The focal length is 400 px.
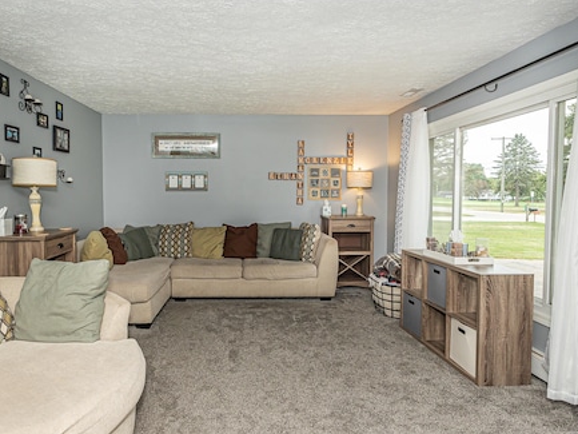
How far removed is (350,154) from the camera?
589 centimetres

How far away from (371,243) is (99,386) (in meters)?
4.32

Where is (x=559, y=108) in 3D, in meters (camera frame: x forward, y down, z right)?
(3.08, -0.79, 1.93)

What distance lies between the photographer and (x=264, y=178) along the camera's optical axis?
5772 mm

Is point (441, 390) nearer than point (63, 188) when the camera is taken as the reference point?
Yes

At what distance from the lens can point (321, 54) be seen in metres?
3.20

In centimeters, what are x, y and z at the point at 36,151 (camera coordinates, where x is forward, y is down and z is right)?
(370, -66, -254)

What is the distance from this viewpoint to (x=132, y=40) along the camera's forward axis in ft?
9.08

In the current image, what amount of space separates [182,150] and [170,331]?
2.81m

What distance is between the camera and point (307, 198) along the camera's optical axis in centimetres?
588

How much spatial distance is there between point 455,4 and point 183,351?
3140 millimetres

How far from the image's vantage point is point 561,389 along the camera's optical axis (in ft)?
8.85

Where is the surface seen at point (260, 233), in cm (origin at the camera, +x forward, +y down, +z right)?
(536, 21, -40)

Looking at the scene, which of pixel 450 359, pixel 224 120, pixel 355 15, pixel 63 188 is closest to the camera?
pixel 355 15

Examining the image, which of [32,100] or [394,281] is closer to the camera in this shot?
[32,100]

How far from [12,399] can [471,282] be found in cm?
319

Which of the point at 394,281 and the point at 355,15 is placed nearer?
the point at 355,15

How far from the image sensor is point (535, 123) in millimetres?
3344

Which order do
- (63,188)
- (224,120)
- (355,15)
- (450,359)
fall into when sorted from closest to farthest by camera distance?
(355,15) → (450,359) → (63,188) → (224,120)

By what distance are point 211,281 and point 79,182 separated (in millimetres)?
2080

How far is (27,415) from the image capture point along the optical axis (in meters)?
1.47

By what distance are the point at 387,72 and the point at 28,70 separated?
334 centimetres

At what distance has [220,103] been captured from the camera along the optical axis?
4.85m
